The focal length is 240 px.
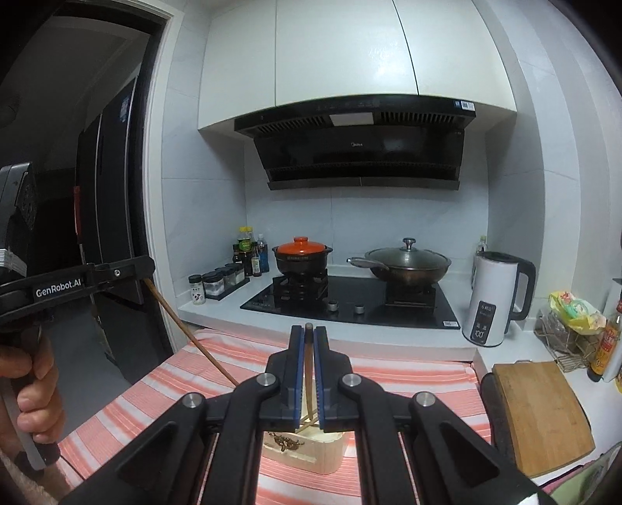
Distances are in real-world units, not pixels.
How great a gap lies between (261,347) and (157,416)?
14.18 inches

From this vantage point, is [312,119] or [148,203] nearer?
[148,203]

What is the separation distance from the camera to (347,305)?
0.84 m

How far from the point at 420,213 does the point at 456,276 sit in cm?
35.6

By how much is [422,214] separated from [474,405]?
0.86 metres

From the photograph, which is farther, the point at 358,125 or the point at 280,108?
the point at 358,125

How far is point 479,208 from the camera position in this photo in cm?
88.9

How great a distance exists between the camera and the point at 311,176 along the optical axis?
102.6 cm

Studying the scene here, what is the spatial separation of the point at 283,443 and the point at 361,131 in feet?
3.24

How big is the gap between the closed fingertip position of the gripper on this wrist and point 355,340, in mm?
537

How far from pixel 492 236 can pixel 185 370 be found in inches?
50.72

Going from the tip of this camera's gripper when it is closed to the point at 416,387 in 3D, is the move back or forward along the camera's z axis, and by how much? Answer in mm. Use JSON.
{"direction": "forward", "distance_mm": 351}

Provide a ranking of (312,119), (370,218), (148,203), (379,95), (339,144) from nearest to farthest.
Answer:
(379,95)
(148,203)
(312,119)
(339,144)
(370,218)

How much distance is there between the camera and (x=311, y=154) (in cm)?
93.4

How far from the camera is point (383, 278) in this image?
0.80 metres

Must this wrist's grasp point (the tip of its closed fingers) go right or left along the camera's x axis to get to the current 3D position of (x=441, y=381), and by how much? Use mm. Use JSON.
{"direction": "right", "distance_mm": 333}

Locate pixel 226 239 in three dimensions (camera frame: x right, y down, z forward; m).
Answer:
(-0.398, -0.143, 1.133)

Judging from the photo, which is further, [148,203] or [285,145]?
[285,145]

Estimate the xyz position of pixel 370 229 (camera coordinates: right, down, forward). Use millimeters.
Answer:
(303, -188, 1106)

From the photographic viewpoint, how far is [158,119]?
621 millimetres

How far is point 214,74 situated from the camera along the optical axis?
0.73m

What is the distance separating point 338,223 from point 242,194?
549 millimetres

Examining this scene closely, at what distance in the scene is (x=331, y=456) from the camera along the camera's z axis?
10.88 inches

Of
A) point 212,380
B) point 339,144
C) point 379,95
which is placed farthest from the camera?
point 339,144

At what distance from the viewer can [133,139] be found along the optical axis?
0.62m

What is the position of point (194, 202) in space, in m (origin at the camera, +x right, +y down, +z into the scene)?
(-0.474, -0.278, 0.896)

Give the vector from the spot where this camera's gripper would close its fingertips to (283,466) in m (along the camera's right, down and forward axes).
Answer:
(-0.044, 0.314, 0.184)
